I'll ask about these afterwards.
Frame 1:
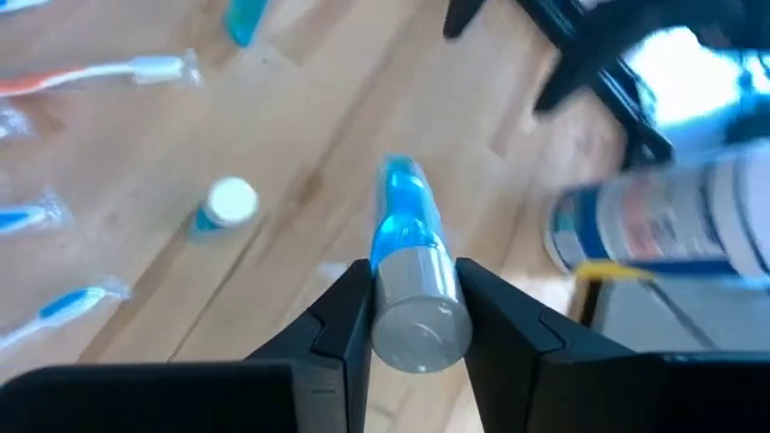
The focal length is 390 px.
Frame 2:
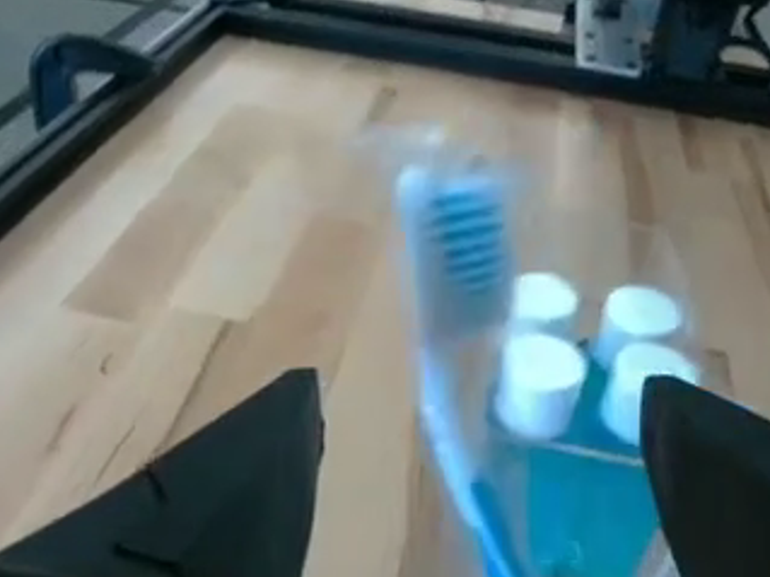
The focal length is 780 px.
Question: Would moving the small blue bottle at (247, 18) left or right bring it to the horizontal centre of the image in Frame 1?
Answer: right

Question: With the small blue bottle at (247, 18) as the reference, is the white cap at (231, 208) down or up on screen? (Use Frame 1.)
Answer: down

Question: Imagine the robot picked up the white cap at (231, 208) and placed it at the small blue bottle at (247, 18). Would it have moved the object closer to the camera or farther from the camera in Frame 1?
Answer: farther

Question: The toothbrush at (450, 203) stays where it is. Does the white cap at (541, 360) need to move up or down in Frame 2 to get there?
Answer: up

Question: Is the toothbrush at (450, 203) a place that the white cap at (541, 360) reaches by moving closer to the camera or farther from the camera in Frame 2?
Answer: closer

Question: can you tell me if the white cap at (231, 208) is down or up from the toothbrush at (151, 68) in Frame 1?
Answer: down

